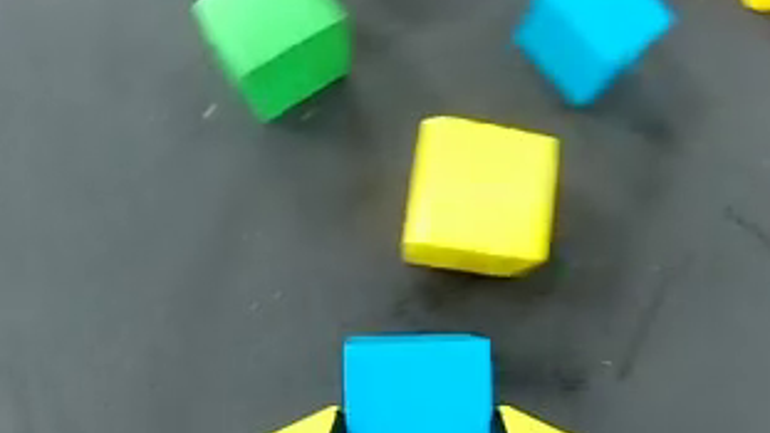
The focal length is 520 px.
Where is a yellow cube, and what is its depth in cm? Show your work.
Position in the image: (484, 179)
Endpoints: (412, 187), (554, 208)
Size in pixels = sqrt((554 - 412)^2 + (208 - 187)^2) = 144 px
True size: about 3.2 cm
Distance = focal length * true size / size in pixels = 520 * 3.2 / 144 = 11.6 cm
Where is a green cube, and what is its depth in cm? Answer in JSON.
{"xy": [276, 25], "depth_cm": 12.0}
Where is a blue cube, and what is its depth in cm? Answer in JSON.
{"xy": [595, 18], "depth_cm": 13.1}
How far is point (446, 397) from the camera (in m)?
0.101
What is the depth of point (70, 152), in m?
0.136
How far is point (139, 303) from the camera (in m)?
0.130
